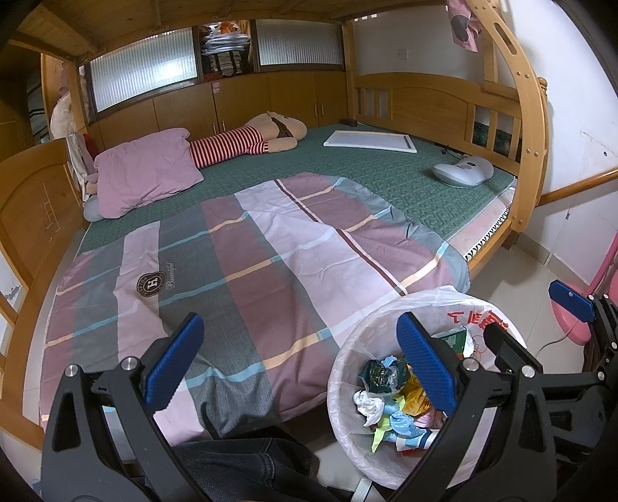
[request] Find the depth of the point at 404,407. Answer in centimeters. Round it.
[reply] ~29 centimeters
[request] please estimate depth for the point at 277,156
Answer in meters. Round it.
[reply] ~1.09 meters
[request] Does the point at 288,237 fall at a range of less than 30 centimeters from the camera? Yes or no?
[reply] No
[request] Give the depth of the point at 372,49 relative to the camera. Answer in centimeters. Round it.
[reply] ~125 centimeters
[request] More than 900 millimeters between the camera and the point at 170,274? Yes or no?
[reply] No
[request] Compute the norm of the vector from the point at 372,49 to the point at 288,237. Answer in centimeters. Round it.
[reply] ~172 centimeters
